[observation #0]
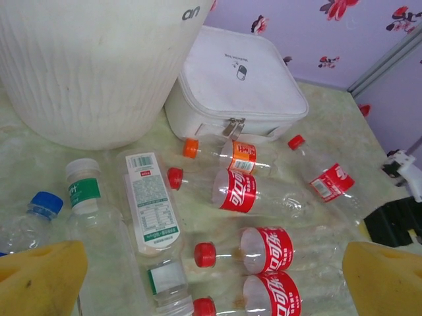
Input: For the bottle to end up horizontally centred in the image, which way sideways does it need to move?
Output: Right
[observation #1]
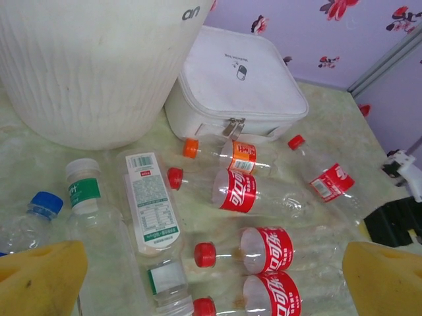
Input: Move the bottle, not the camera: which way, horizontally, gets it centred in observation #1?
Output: Right
